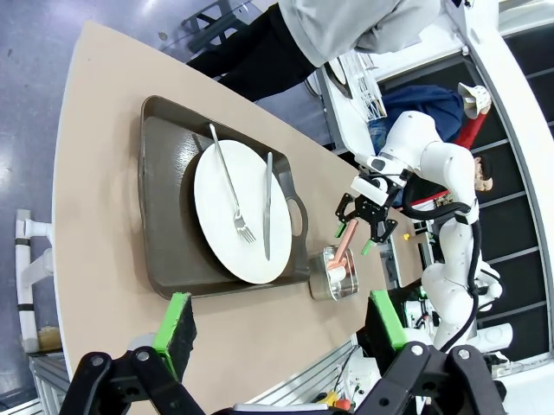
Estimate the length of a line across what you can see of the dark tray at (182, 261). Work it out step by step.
True span: about 28.0 cm
Edge pixels: (215, 121), (231, 292)
Apparent span = sqrt((231 - 215)^2 + (292 - 121)^2) = 172 px
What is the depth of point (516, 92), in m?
3.618
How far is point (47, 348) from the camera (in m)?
0.790
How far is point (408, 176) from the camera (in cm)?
65.3
